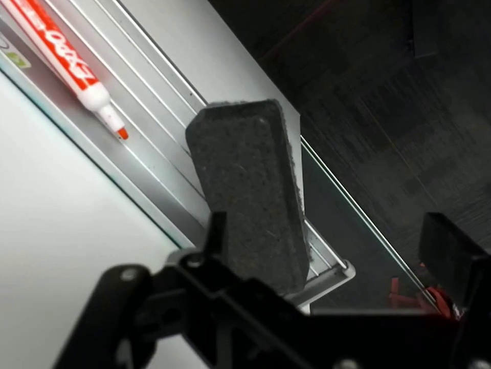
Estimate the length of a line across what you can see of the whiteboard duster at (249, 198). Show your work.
True span ≈ 5.5 cm
Opposite edges: (209, 207), (298, 189)
Span in pixels = √((298 − 209)² + (207 − 189)²) = 91 px
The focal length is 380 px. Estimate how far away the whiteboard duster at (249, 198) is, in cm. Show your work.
Distance = focal length × true span ÷ span in pixels = 380 × 5.5 ÷ 91 = 23.0 cm
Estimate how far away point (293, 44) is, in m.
1.24
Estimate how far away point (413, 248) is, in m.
1.50
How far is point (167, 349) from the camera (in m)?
0.19
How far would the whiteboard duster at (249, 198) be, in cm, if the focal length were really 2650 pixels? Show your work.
Distance = focal length × true span ÷ span in pixels = 2650 × 5.5 ÷ 91 = 160.2 cm
